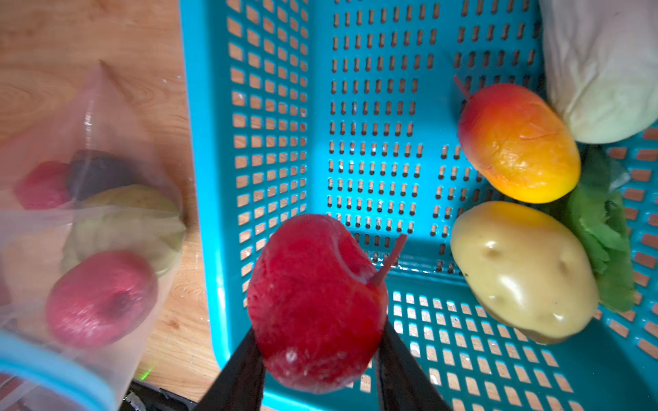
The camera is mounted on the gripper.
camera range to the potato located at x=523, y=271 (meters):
0.138
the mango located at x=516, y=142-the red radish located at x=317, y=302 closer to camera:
red radish
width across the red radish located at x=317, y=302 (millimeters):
48
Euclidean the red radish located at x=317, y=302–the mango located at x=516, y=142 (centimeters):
13.9
